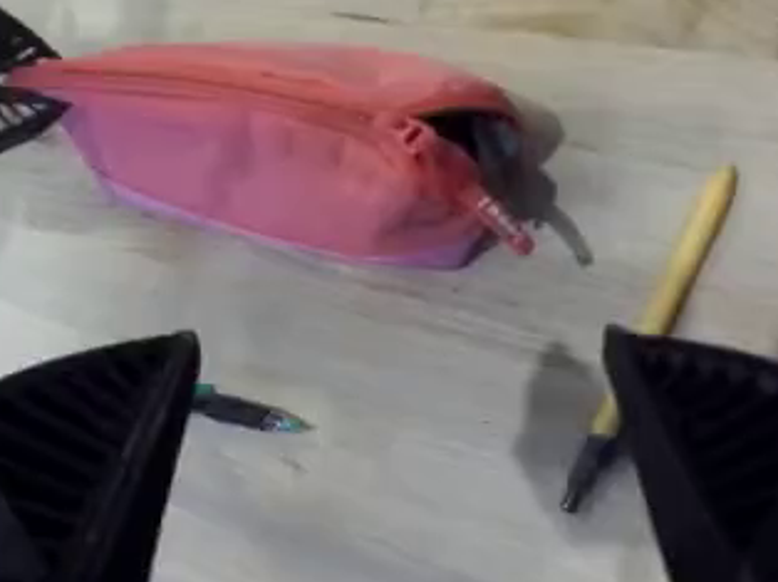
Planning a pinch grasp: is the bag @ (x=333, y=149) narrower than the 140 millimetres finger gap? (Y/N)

Y.

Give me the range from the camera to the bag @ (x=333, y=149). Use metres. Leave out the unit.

0.335

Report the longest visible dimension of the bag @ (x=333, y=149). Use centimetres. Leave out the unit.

19.2

